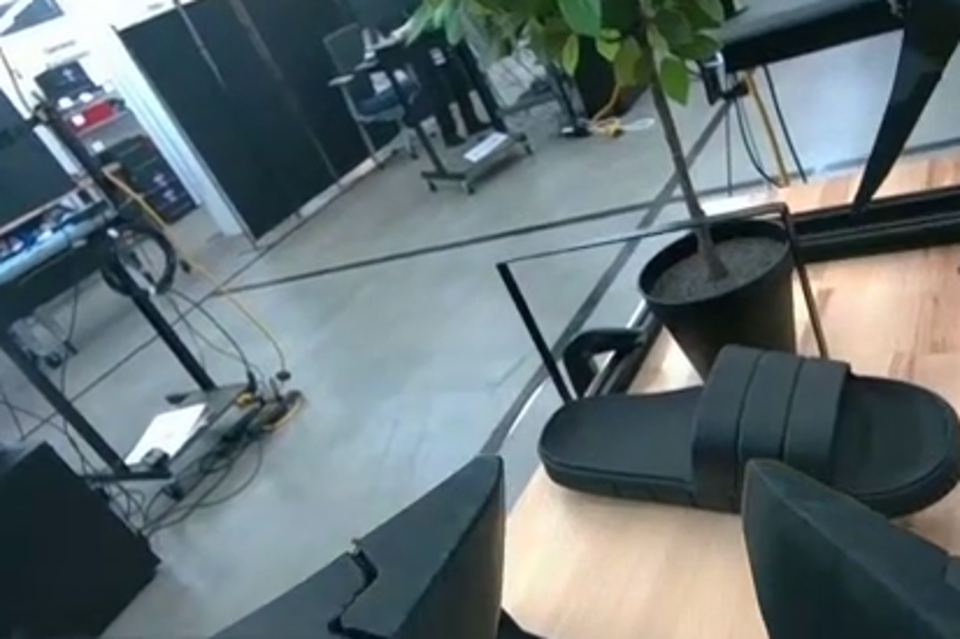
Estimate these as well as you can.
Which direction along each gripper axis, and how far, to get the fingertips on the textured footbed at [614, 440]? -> right by 2.5 centimetres, then down by 15.7 centimetres, then forward by 33.5 centimetres
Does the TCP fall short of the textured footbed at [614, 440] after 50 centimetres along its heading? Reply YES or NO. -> NO
